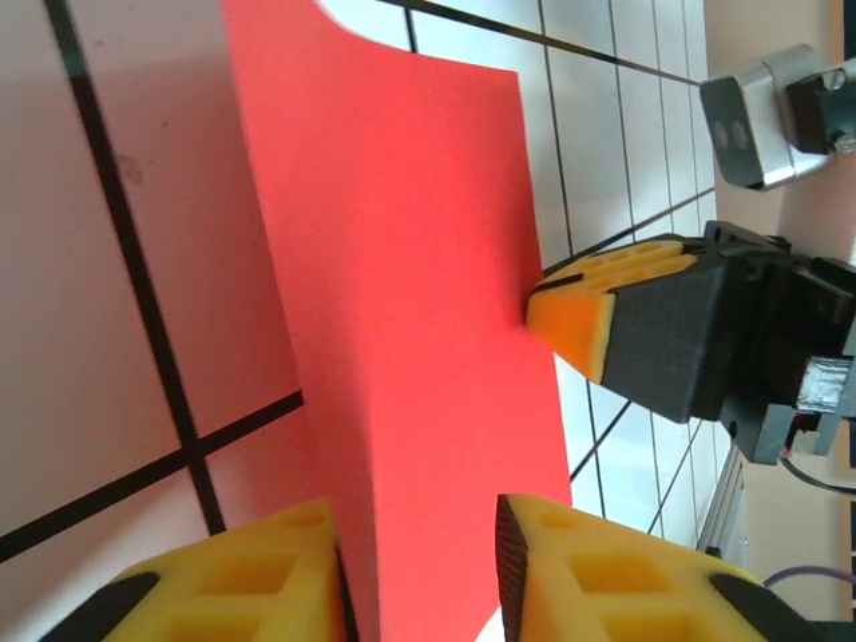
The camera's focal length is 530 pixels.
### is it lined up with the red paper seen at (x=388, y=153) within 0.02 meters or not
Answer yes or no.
no

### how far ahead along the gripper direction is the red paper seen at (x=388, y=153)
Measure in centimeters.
9.0 centimeters

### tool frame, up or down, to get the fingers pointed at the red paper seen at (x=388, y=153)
up

